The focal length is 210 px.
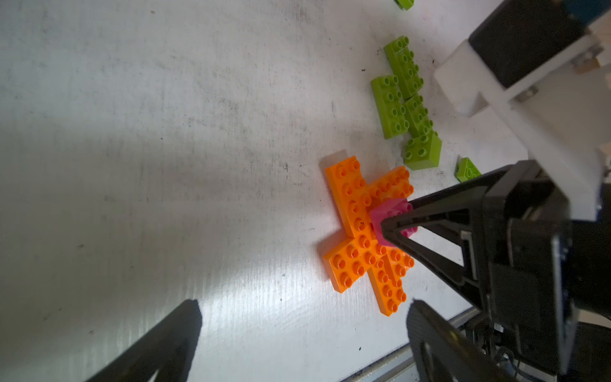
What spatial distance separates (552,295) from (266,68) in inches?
8.27

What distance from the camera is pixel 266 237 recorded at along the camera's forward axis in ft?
0.548

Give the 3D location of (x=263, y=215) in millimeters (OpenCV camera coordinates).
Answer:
(-32, 19, 167)

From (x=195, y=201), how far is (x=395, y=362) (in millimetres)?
254

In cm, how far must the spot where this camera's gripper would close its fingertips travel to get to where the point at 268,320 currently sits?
8.7

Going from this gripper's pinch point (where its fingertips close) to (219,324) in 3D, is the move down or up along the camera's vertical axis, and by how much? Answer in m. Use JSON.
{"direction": "down", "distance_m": 0.036}

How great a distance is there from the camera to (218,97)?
15.4 centimetres

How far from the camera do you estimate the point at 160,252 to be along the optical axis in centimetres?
13.3

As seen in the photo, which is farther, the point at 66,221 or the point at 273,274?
the point at 273,274

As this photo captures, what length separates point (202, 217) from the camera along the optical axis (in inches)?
5.72

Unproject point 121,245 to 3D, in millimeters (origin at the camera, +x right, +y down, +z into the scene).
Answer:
(-106, 30, 124)

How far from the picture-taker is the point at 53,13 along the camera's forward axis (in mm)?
114

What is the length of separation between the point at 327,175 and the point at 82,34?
0.177 m

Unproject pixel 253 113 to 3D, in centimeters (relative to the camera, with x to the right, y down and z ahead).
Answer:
(-3.9, -5.6, 16.7)

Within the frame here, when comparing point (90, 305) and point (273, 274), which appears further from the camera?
point (273, 274)

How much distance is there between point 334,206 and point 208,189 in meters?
0.110

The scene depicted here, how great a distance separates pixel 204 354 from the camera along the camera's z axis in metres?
0.142

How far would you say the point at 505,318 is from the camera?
11.1 cm

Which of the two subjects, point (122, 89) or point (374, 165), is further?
point (374, 165)

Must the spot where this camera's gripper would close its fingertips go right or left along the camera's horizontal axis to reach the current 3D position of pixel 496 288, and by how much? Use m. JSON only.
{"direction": "right", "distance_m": 0.102}

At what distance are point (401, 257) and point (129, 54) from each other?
0.871 ft

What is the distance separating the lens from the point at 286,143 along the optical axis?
0.180 m

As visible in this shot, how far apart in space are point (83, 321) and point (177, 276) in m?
0.046

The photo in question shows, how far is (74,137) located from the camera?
0.116 meters

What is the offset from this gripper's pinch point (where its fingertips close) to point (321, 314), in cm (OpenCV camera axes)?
(1.6, 5.2, 9.4)

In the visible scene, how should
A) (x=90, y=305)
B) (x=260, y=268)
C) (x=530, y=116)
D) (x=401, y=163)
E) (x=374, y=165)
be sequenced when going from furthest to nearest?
1. (x=401, y=163)
2. (x=374, y=165)
3. (x=260, y=268)
4. (x=90, y=305)
5. (x=530, y=116)

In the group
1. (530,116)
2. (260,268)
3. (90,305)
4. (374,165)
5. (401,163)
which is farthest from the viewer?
(401,163)
